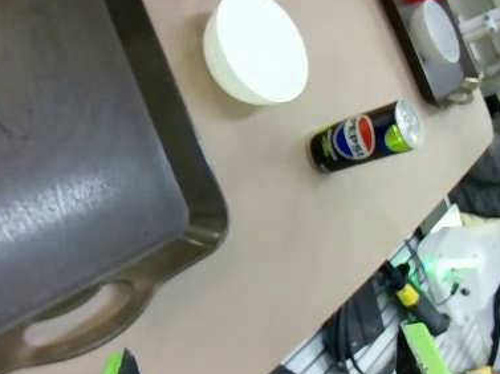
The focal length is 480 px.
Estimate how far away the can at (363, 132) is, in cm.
47.0
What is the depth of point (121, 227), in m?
0.35
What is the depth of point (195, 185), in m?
0.39
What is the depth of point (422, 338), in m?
0.11
